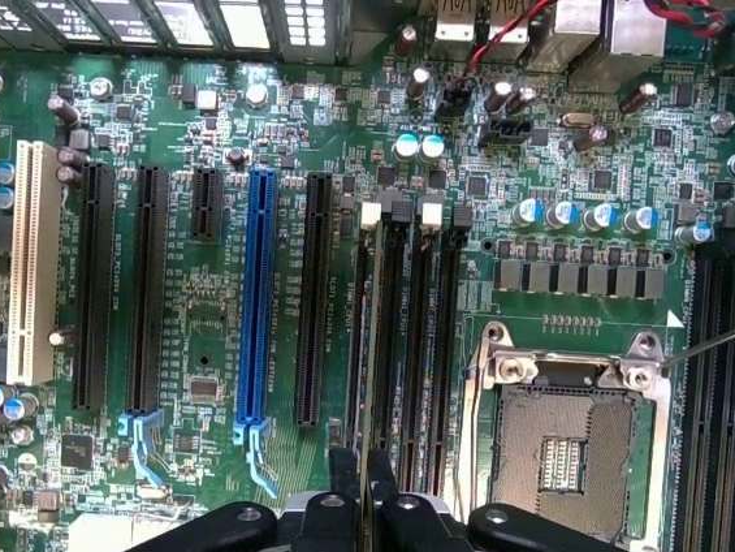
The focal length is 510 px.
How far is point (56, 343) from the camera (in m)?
0.183
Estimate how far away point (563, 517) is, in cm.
18.8
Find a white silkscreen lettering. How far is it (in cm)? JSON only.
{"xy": [117, 248], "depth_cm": 19.2}
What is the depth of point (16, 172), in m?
0.185
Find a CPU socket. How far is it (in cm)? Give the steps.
Pixel: (566, 449)
Edges: (459, 435), (667, 447)
Apparent span = √((667 − 459)² + (447 − 435)²) = 208 px
Actual span ≈ 7.8 cm
Depth = focal length × actual span / apparent span = 510 × 7.8 / 208 = 19.1 cm
